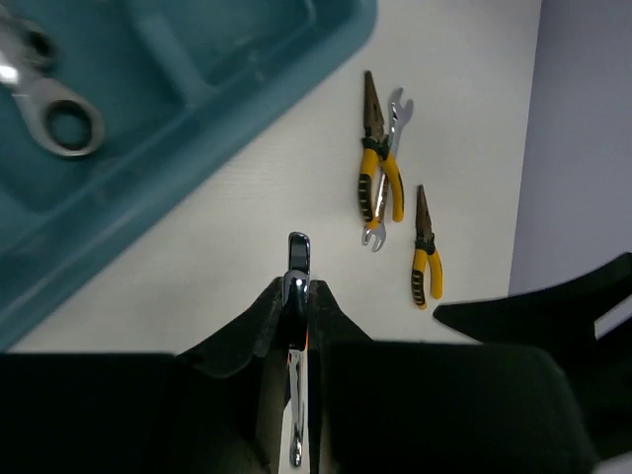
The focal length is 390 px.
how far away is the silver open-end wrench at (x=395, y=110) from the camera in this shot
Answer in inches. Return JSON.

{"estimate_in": 16.7}

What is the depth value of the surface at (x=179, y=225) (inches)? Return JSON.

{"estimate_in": 11.3}

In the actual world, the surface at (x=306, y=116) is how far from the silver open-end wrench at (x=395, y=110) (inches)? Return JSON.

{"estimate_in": 5.0}

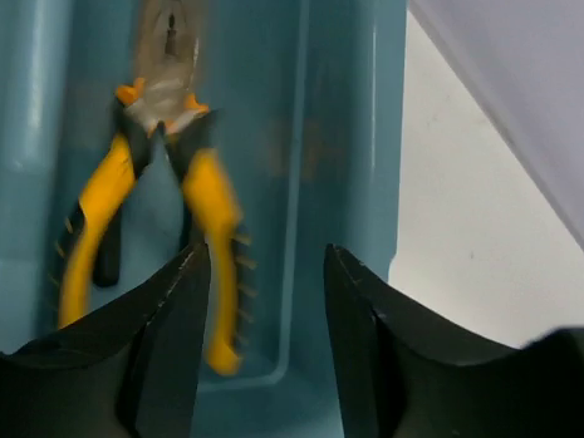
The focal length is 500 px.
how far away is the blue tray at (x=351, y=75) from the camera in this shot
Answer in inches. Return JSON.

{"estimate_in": 8.1}

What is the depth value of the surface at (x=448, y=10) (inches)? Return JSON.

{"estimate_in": 13.1}

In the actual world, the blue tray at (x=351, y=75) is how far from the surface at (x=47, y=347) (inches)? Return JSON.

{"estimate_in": 6.5}

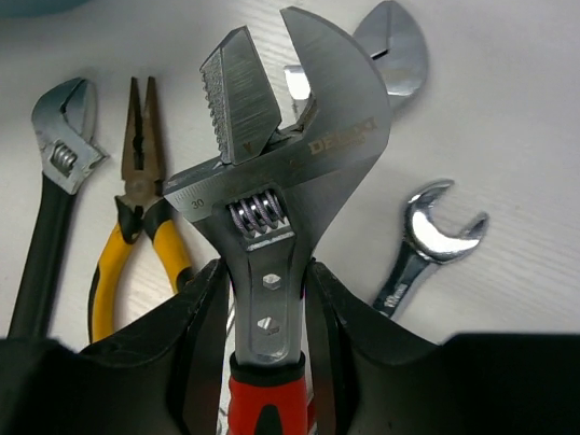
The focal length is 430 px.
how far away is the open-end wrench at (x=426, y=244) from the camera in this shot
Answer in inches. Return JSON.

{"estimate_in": 8.2}

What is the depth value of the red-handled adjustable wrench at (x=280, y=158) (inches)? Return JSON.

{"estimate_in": 4.7}

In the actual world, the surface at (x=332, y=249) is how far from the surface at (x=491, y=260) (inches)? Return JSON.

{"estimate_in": 2.9}

